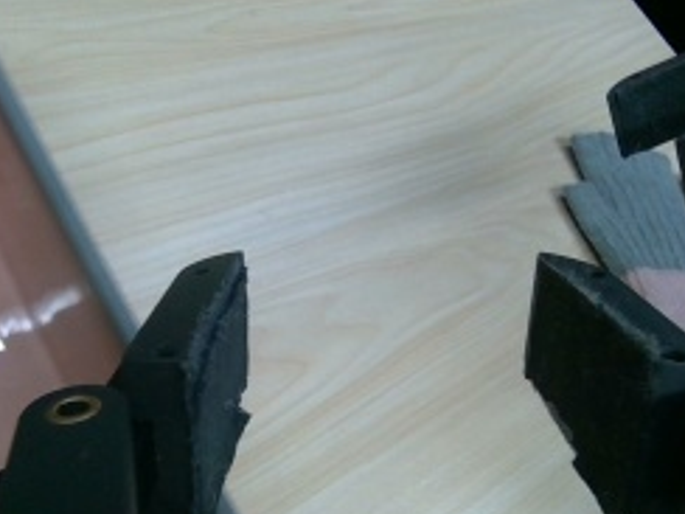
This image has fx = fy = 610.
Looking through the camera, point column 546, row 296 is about 0.096 m away.
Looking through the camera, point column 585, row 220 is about 0.369 m away.
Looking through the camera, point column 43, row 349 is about 0.223 m away.
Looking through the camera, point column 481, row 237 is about 0.341 m away.
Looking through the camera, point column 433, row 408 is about 0.282 m away.
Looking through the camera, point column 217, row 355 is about 0.082 m away.
